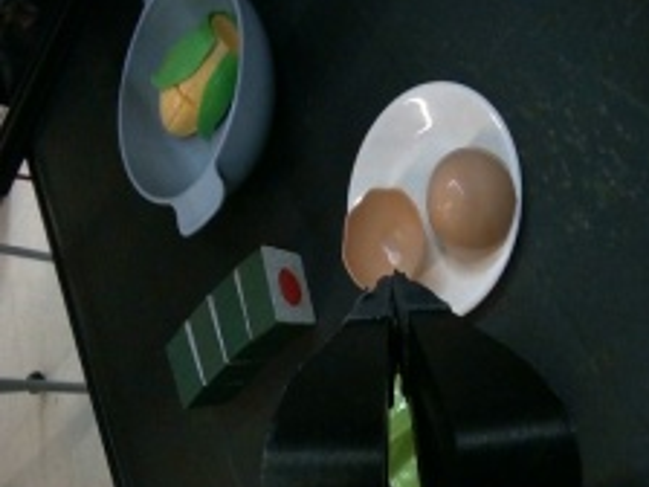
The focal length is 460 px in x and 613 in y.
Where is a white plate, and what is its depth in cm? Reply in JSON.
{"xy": [421, 126], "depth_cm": 27.5}
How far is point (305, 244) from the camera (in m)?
0.320
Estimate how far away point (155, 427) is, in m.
0.379
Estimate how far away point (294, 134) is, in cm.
34.2
